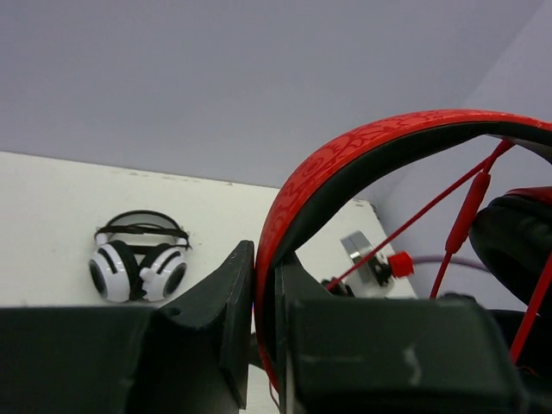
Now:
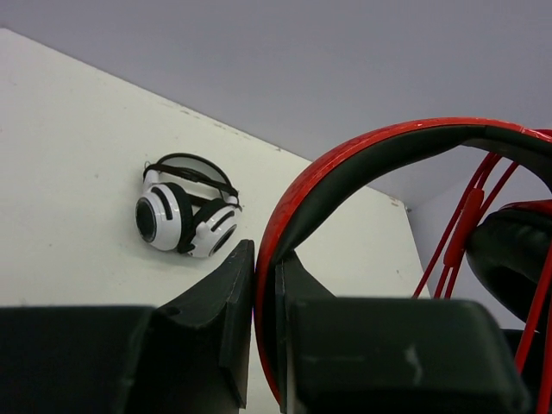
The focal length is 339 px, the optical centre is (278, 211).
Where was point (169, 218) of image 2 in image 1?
[114, 272]
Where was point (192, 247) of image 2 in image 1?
[144, 292]
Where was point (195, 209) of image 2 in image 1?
[139, 258]
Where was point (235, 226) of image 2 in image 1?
[183, 264]
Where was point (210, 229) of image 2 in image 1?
[156, 273]
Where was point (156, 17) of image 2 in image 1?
[81, 102]
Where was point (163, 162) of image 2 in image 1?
[113, 223]
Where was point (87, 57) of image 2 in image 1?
[34, 149]
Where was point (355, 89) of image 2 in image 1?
[278, 114]
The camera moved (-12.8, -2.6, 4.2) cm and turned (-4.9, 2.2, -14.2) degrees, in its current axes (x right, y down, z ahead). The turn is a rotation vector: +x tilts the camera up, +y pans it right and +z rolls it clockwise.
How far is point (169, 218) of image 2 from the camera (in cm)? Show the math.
Match in image 1: (114, 272)
Lens distortion: small
Corrected for the turn = (114, 272) rotated by (4.9, -2.2, 14.2) degrees = (92, 200)
Disparity in x = 92 - 169 = -77 px
Pixels from centre = 92 - 278 = -186 px
Depth = (focal length * move right - pixels from centre * move ahead) / disparity = (339 * (-12.8) - (-186) * 4.2) / (-77) = (-4339.2 - (-781.2)) / (-77) = -3558 / (-77) = 46.2 cm
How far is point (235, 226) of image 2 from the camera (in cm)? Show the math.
Match in image 1: (183, 264)
Lens distortion: small
Corrected for the turn = (183, 264) rotated by (4.9, -2.2, 14.2) degrees = (163, 209)
Disparity in x = 163 - 235 = -72 px
Pixels from centre = 163 - 278 = -115 px
Depth = (focal length * move right - pixels from centre * move ahead) / disparity = (339 * (-12.8) - (-115) * 4.2) / (-72) = (-4339.2 - (-483)) / (-72) = -3856.2 / (-72) = 53.6 cm
